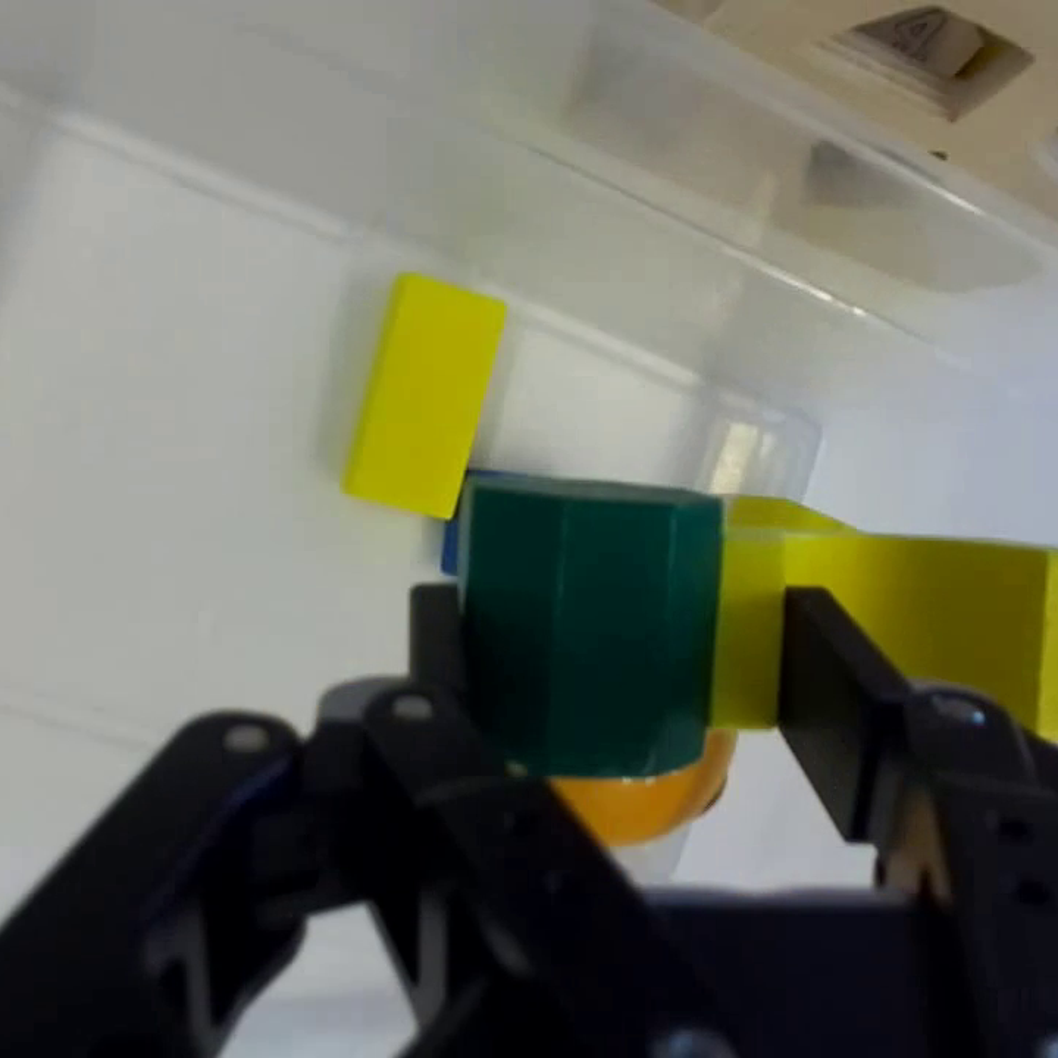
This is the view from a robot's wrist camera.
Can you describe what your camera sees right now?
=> My black gripper is holding a dark green block and a yellow piece between its jaws, with something rounded and orange just below the green block. Beyond them is a clear-walled container over a pale surface, with a yellow block lying there and a bit of something blue peeking out. In the top right corner there is a beige object with a diamond-like opening.
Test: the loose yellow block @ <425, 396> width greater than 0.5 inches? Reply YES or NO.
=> YES
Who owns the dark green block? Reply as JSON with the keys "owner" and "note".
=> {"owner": null, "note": "The photo doesn't show who owns the block, so I can't tell."}
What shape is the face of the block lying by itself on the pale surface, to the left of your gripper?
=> A rectangle.
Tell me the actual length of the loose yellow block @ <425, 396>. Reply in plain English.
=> 2.4 inches or so.
